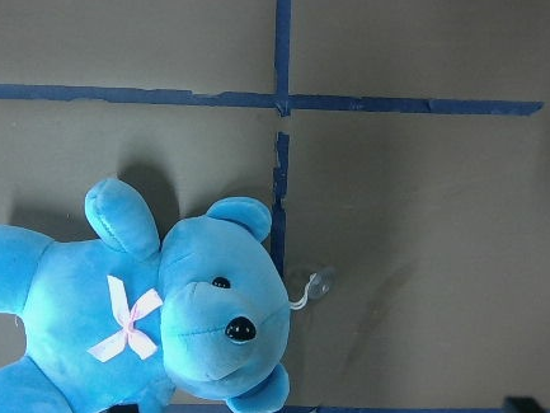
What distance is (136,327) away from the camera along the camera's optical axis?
0.38m

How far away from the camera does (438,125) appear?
0.42 metres

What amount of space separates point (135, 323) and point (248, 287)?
0.265ft

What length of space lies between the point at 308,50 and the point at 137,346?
22.8 centimetres

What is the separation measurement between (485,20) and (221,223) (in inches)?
8.94

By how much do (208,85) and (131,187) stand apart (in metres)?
0.09

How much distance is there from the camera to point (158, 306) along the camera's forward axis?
37.9 centimetres

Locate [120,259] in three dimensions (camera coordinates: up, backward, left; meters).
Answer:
(-0.035, -0.389, 0.102)

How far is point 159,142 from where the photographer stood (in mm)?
414

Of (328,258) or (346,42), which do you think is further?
(328,258)

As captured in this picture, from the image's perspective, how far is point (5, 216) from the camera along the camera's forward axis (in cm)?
42.2

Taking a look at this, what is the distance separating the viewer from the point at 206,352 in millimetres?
338

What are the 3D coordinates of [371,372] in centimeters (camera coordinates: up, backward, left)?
(-12.8, -45.5, -7.4)

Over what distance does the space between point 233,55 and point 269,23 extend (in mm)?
33

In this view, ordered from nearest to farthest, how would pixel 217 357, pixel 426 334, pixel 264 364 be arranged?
pixel 217 357 < pixel 264 364 < pixel 426 334

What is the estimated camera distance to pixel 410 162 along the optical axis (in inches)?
16.63

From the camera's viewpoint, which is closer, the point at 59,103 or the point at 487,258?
the point at 59,103

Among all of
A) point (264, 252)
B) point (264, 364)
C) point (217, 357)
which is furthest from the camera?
point (264, 252)

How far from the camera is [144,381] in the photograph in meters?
0.39

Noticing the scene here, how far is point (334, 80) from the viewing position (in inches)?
16.12

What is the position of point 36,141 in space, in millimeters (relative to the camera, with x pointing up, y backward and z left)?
(45, -412, 167)

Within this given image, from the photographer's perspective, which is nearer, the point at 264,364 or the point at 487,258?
the point at 264,364

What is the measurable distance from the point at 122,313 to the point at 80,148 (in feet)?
0.40
